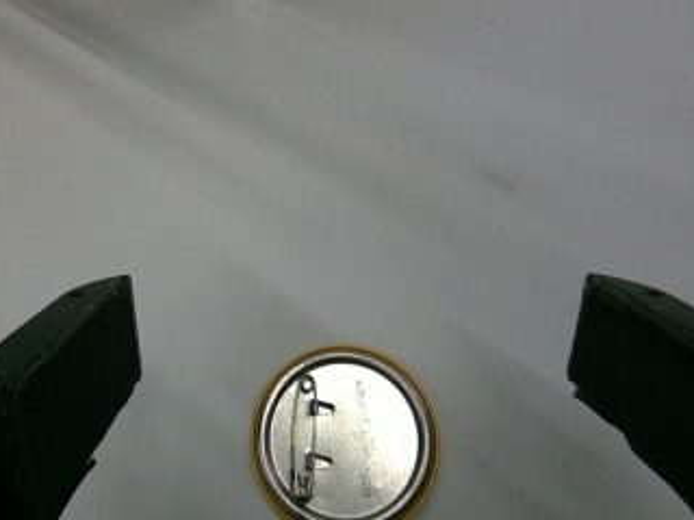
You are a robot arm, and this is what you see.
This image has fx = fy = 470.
Would you say the point at column 515, row 74 is behind the round pin badge located at column 345, row 432, depth-wise, from the camera's view? (Y/N)
Answer absent if you can't see it. -> Y
Is the gap between the camera and the point at column 690, row 74 smaller than 40 cm? (Y/N) -> Y
Checking: how far is the point at column 547, row 473 from my camera right now? -> 11.1 cm
